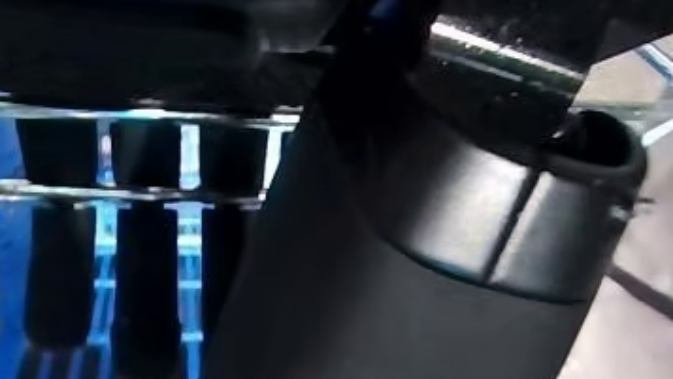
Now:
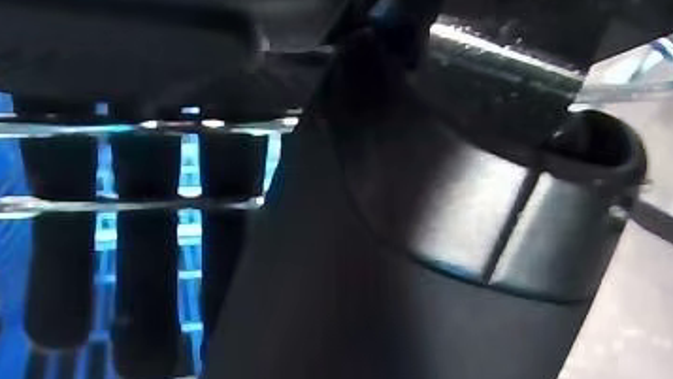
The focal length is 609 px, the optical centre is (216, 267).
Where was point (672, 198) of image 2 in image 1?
[656, 273]
